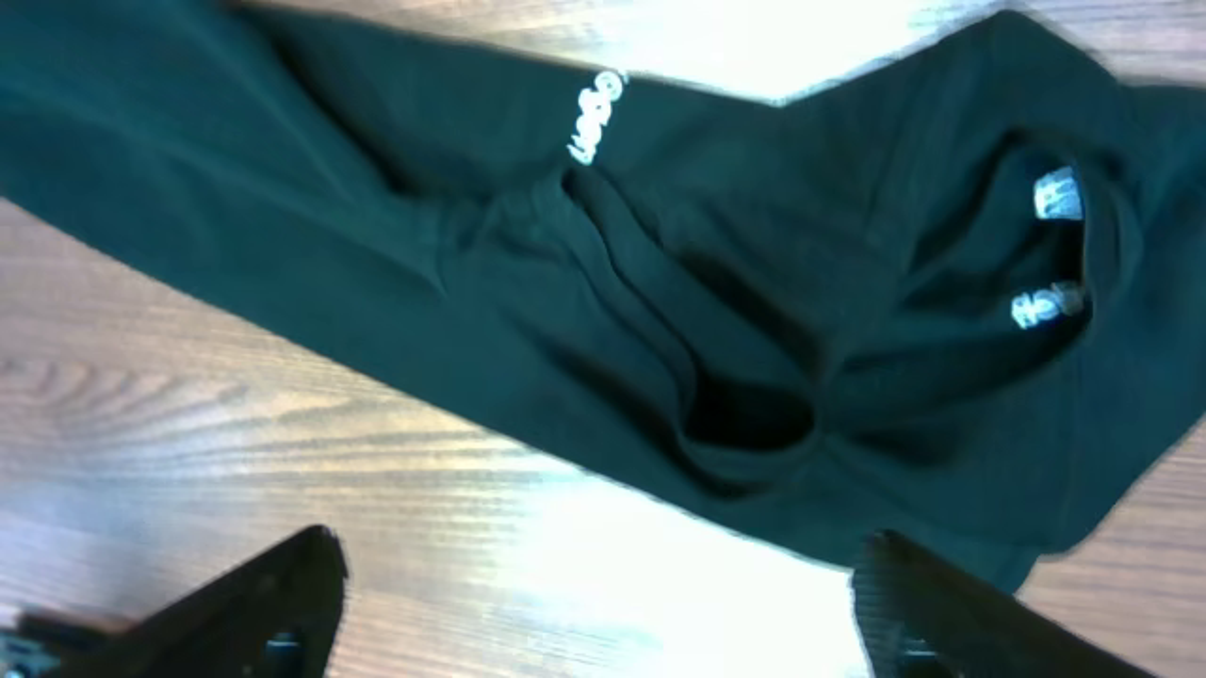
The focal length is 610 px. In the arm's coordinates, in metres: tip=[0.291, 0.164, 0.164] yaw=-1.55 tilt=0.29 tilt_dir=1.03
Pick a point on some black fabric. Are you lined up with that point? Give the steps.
Black fabric: at (705, 309)
Where the gripper would land: (695, 320)
Gap right in the picture ≈ 0.003 m
Gap up in the picture ≈ 0.005 m
Picture right, in the arm's axes = (cos(yaw), sin(yaw)) = (cos(-1.55), sin(-1.55)) = (0.021, -1.000)
Picture up, in the arm's axes = (-sin(yaw), cos(yaw)) = (1.000, 0.021)
Move = gap right × picture right + gap up × picture up = 0.003 × (0.021, -1.000) + 0.005 × (1.000, 0.021) = (0.005, -0.003) m
Target = tip + move = (0.291, 0.164) + (0.005, -0.003) = (0.296, 0.161) m
Length of the move = √(0.005² + (-0.003)²) = 0.006 m
Lined up (within 0.02 m)? 0.006 < 0.02, so yes
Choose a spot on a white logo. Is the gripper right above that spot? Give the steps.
White logo: at (596, 96)
Where the gripper would land: (695, 320)
Gap right in the picture ≈ -0.043 m
Gap up in the picture ≈ 0.084 m
Picture right, in the arm's axes = (cos(yaw), sin(yaw)) = (cos(-1.55), sin(-1.55)) = (0.021, -1.000)
Picture up, in the arm's axes = (-sin(yaw), cos(yaw)) = (1.000, 0.021)
Move = gap right × picture right + gap up × picture up = -0.043 × (0.021, -1.000) + 0.084 × (1.000, 0.021) = (0.083, 0.045) m
Target = tip + move = (0.291, 0.164) + (0.083, 0.045) = (0.374, 0.209) m
Length of the move = √(0.083² + 0.045²) = 0.094 m
Lined up (within 0.02 m)? 0.094 ≥ 0.02, so no
